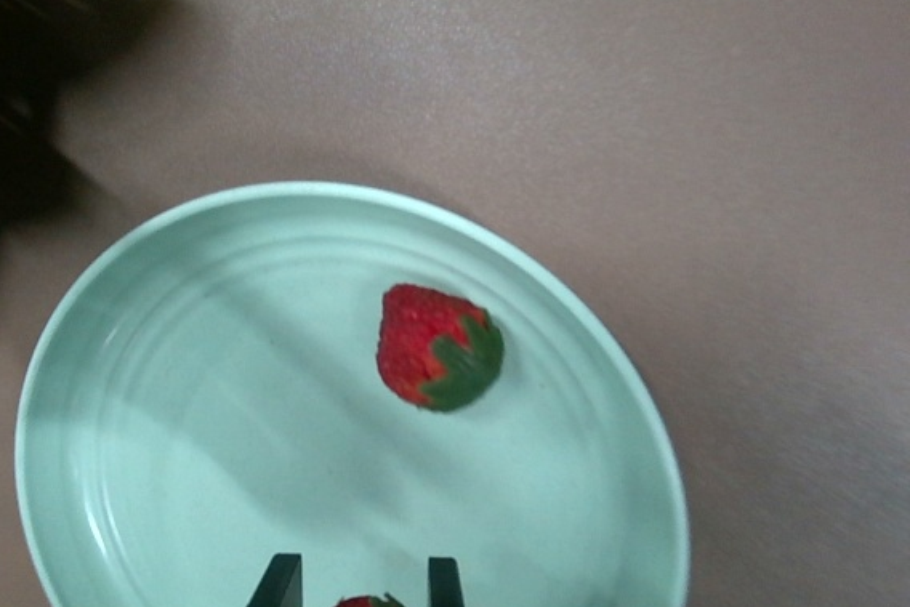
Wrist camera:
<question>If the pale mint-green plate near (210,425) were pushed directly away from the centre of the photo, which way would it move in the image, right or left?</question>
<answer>left</answer>
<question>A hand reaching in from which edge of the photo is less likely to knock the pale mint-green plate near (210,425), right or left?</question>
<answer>right</answer>
